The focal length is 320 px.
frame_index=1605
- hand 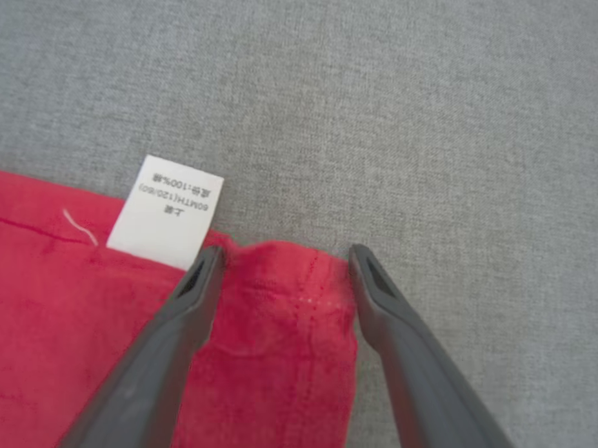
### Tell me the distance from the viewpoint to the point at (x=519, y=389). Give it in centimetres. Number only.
10.9

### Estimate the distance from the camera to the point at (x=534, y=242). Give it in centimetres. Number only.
12.0

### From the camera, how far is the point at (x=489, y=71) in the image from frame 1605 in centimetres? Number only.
13.3

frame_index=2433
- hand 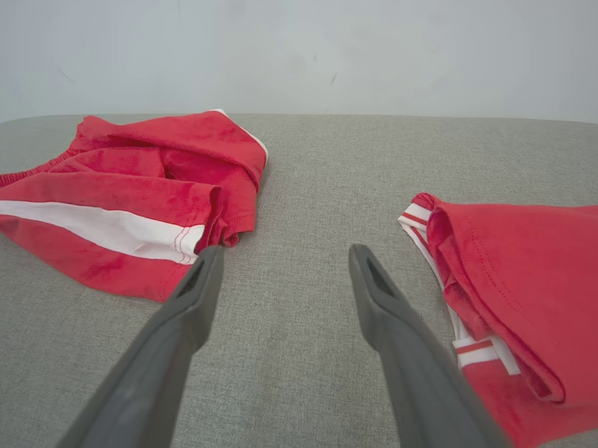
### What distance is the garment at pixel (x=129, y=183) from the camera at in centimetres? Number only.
23.6

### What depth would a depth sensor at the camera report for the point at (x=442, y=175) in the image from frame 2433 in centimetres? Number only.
30.6

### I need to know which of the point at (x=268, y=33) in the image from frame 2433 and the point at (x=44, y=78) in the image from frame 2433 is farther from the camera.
point at (x=44, y=78) in the image from frame 2433

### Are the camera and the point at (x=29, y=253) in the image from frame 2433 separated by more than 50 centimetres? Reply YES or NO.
NO

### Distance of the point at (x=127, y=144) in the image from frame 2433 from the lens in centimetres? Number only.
27.4

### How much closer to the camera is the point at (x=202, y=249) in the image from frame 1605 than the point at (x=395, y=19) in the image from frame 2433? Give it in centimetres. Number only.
38.2

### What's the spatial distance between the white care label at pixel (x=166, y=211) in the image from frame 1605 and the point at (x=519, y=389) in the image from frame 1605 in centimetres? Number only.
13.4

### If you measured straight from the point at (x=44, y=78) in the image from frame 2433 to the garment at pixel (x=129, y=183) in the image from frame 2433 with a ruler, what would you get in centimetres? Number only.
66.7

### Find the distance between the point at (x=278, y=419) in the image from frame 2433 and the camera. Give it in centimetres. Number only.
18.0

